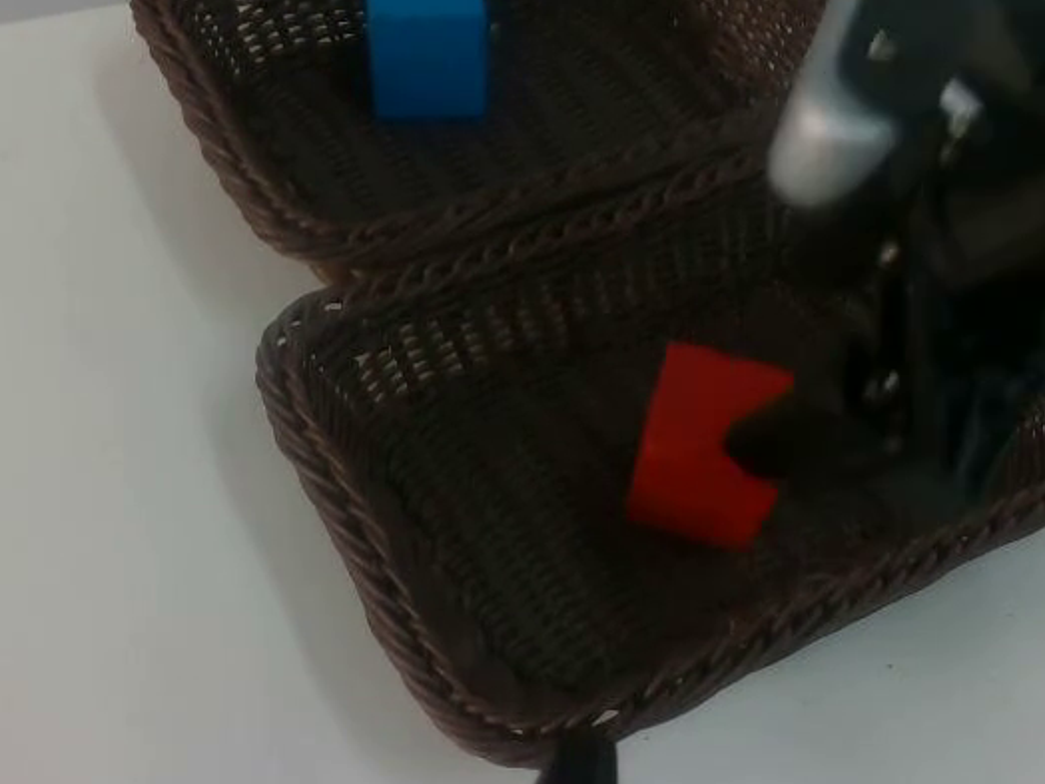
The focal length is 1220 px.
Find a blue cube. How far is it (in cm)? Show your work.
Pixel: (425, 46)
Edge pixels: (367, 49), (487, 49)
Span in pixels = 487 − 367 = 120 px
True span ≈ 5.1 cm
Depth = focal length × true span ÷ span in pixels = 1220 × 5.1 ÷ 120 = 51.9 cm
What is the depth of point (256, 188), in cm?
45.0
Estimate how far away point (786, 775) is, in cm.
42.8
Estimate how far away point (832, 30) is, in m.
0.267
